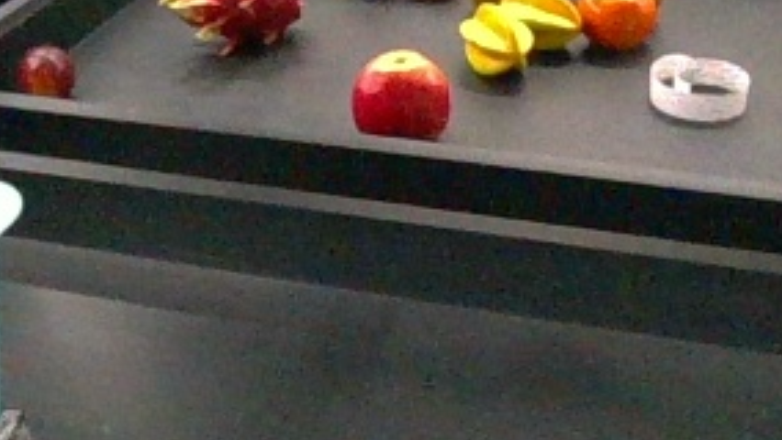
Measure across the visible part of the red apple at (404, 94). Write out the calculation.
Actual size ≈ 9.0 cm
Edge pixels: (353, 94), (450, 94)
Apparent size = 450 − 353 = 97 px
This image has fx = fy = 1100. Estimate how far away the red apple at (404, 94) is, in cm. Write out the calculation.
Distance = focal length × actual size ÷ apparent size = 1100 × 9.0 ÷ 97 = 102.1 cm
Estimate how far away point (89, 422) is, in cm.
72.0
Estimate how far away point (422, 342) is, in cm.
78.1
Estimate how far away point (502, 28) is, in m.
1.175
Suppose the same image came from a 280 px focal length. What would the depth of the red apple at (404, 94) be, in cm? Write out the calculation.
Distance = focal length × actual size ÷ apparent size = 280 × 9.0 ÷ 97 = 26.0 cm
